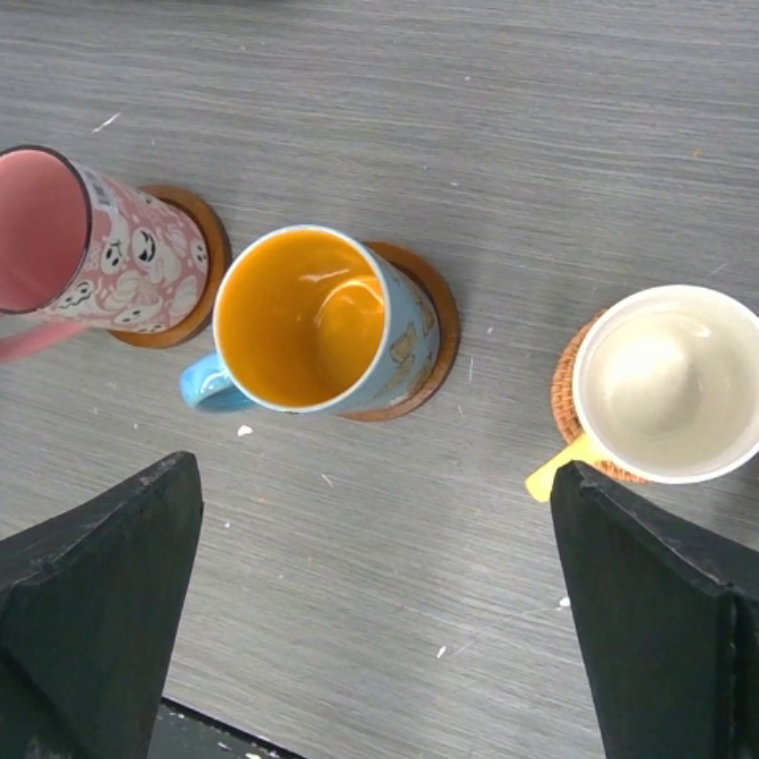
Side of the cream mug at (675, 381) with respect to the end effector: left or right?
Right.

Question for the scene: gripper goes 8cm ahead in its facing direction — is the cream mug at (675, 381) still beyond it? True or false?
True.

